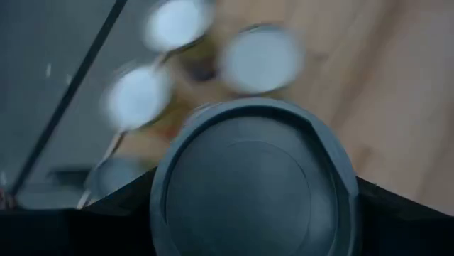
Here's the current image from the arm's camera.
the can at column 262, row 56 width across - 7.2 cm
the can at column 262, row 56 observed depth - 20.9 cm
